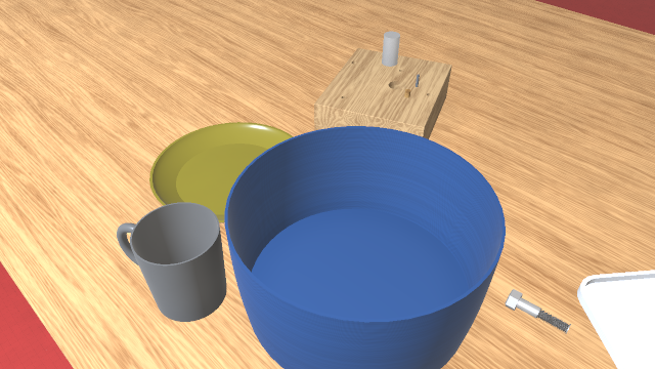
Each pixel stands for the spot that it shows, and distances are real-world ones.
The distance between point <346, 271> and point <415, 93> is 31.8 cm.
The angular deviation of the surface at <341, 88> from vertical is 90°.
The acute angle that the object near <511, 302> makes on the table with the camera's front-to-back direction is 52°.
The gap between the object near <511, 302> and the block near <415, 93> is 24.3 cm.
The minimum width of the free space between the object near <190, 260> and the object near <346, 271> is 1.1 cm.
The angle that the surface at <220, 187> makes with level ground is 0°.
